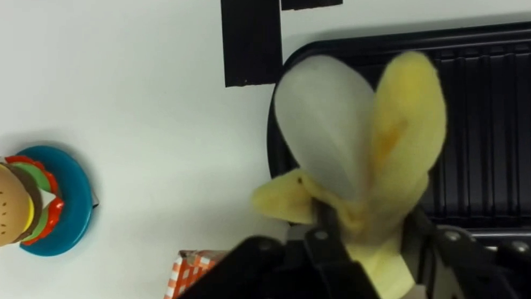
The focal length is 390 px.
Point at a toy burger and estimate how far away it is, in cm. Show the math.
Position in the image: (20, 197)
Endpoints: (19, 153), (19, 243)
Span in pixels = 243 - 153 = 90 px
Actual span ≈ 7.7 cm
Distance from the camera = focal length × actual span / span in pixels = 390 × 7.7 / 90 = 33.4 cm
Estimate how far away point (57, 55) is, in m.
0.355
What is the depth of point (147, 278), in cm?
34.9
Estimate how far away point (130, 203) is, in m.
0.349
